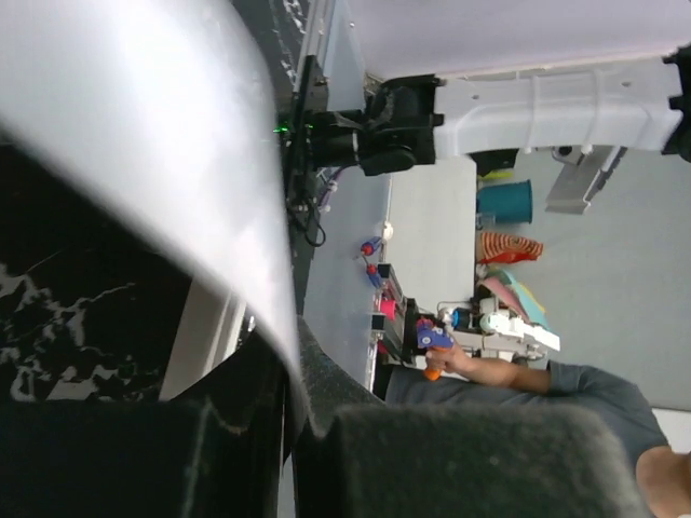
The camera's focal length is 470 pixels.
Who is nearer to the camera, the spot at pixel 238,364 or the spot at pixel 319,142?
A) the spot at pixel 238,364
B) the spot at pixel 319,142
A
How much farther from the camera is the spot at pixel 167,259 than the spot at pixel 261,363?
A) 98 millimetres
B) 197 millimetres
B
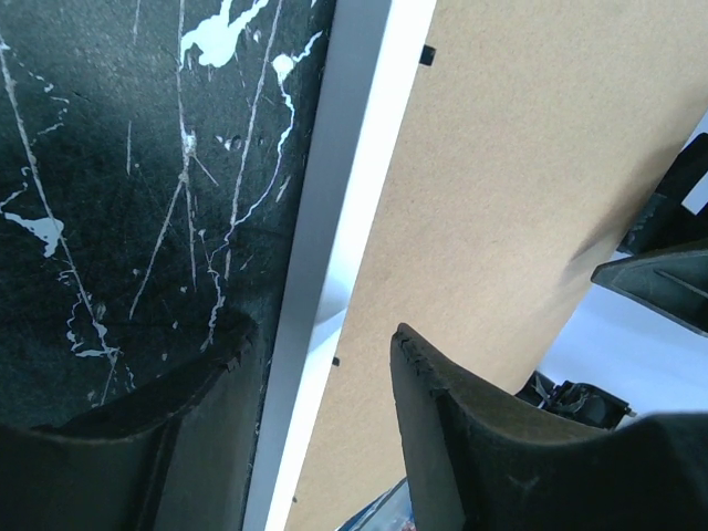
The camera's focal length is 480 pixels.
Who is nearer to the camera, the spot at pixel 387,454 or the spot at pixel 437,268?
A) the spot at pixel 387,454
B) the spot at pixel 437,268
B
